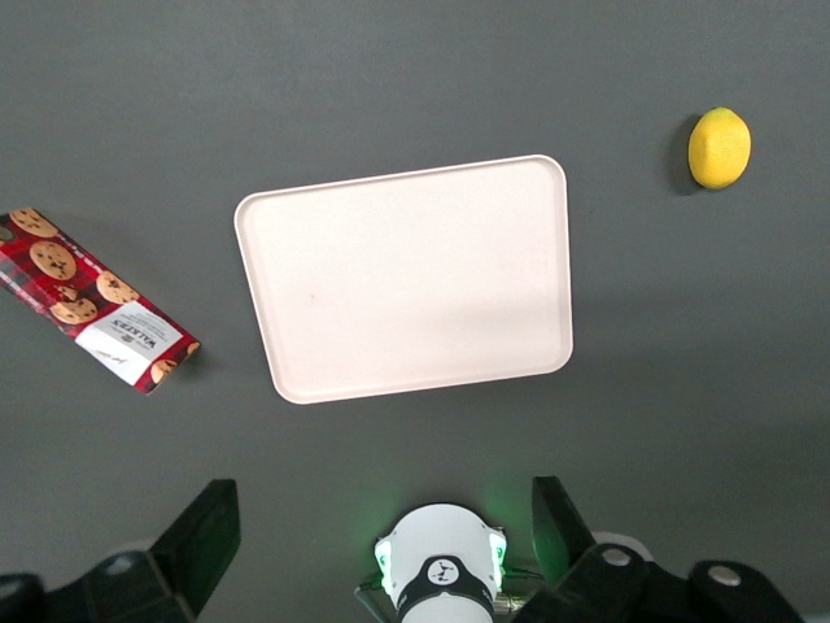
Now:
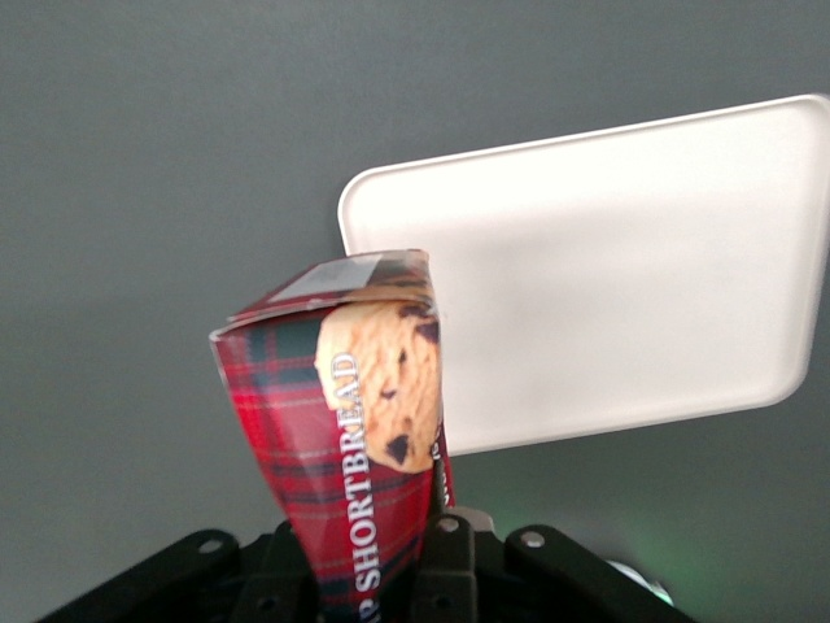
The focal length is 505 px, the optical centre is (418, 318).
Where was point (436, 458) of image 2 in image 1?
on the gripper
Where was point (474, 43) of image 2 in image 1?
[319, 116]
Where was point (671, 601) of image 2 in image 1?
[504, 544]
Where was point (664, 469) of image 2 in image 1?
[486, 425]
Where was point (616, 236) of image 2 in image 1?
[426, 244]
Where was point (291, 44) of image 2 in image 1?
[203, 113]
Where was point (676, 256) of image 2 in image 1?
[470, 259]
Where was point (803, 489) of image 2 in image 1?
[595, 447]
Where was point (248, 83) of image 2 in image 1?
[176, 136]
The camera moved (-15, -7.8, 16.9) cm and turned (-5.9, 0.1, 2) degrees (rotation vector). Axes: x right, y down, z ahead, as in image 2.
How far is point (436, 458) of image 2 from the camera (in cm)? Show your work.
Same point in image 1: it moves with the camera, so can't triangulate
Depth ≈ 15.0 cm
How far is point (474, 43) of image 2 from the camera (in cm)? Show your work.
Same point in image 1: (319, 116)
Lens distortion: small
With the camera's turn undone = (319, 116) rotated by (5.9, -0.1, -2) degrees = (305, 57)
Disparity in x = 305 − 474 = -169 px
Pixels from centre = 305 − 418 = -113 px
Depth = (focal length × move right − pixels from centre × move ahead) ÷ disparity = (505 × (-15) − (-113) × 16.9) ÷ (-169) = (-7575 − (-1909.7)) ÷ (-169) = -5665.3 ÷ (-169) = 33.5 cm
